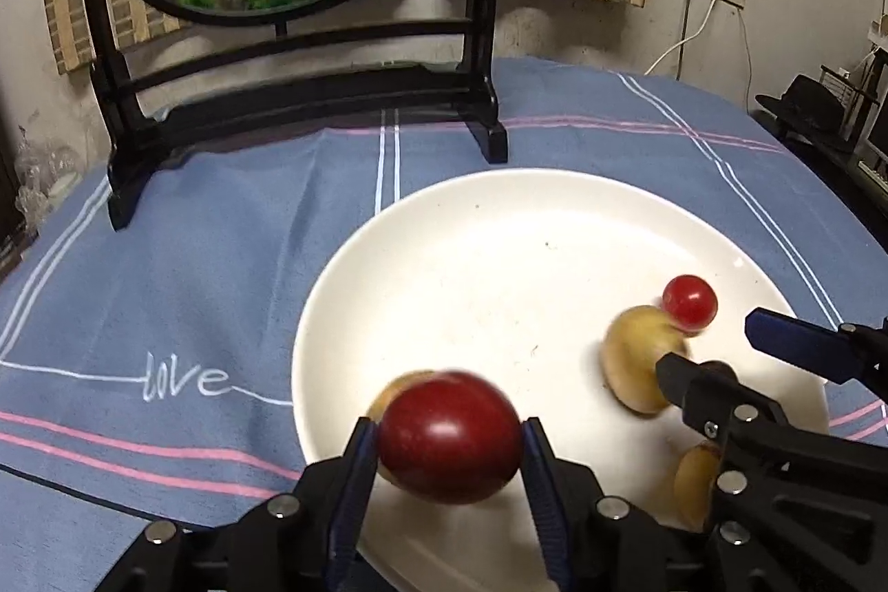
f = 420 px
Estimate the small red fruit at (x=451, y=434)'s real width, not how big it looks in the image. Use cm. Answer in JSON. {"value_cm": 3.6}
Determine whether the small red fruit at (x=451, y=434) or the white plate is closer to the camera. Answer in JSON. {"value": "small red fruit"}
The white plate at (x=501, y=275) to the small red fruit at (x=451, y=434), how far in cm? Answer in JSON. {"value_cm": 14.8}
